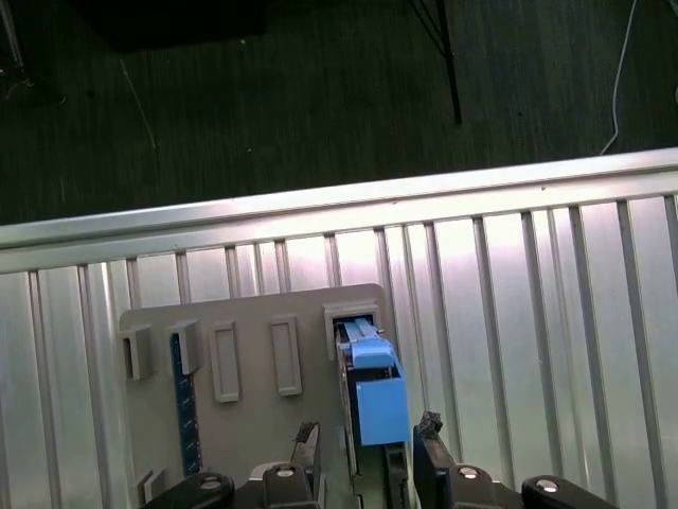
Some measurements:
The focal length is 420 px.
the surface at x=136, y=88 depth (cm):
110
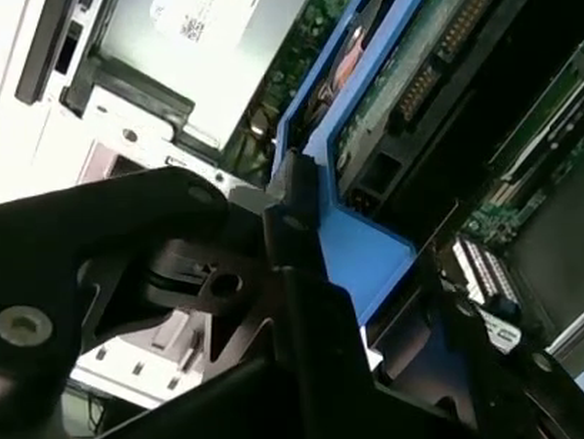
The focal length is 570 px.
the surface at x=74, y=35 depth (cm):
27
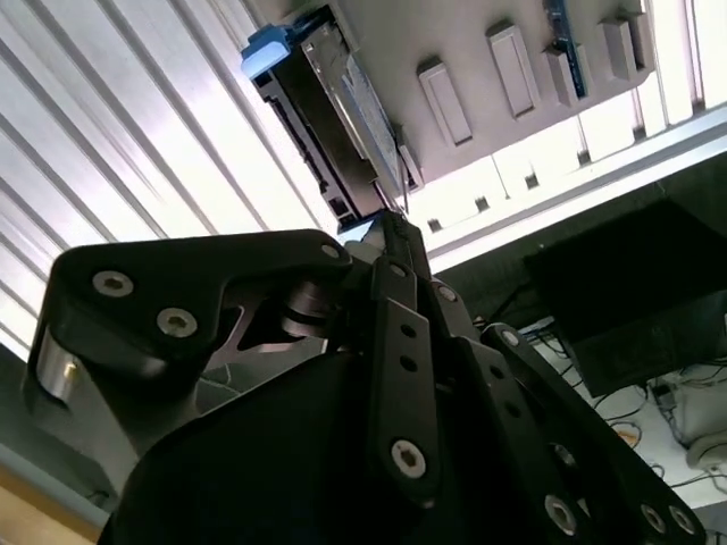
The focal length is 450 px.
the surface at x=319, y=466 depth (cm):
7
